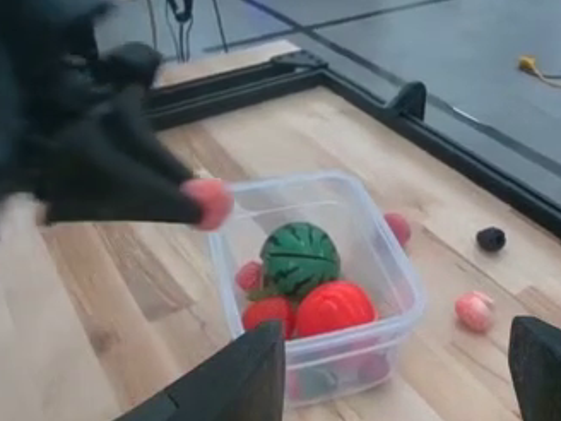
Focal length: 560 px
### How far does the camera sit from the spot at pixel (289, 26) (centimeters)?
343.3 centimeters.

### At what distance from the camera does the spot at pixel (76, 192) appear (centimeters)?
29.5 centimeters.

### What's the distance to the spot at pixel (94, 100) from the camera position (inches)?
12.1 inches.

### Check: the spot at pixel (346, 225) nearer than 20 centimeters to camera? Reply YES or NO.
NO.

